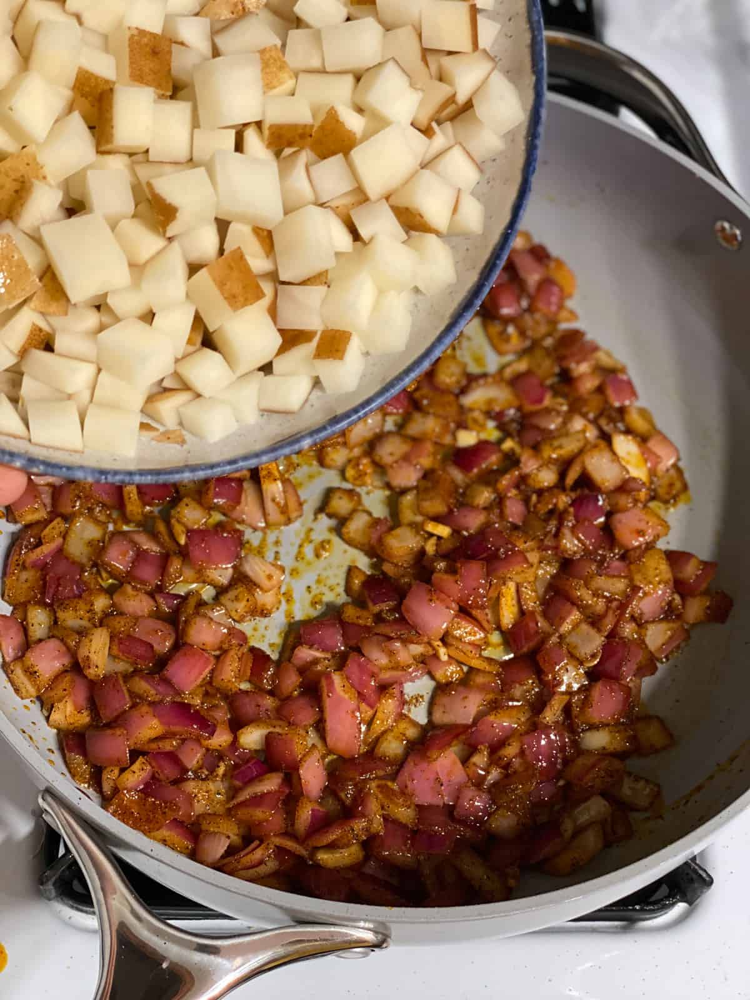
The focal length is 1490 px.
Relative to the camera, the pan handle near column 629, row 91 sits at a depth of 59.0 cm.
